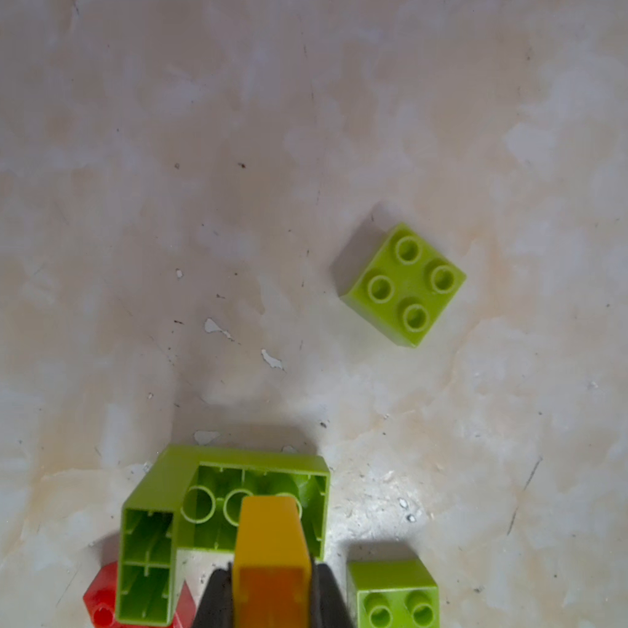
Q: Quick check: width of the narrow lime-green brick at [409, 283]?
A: around 1.2 inches
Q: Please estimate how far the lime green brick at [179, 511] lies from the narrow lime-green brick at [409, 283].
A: around 4.3 inches
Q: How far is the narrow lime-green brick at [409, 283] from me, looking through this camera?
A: around 6.0 inches
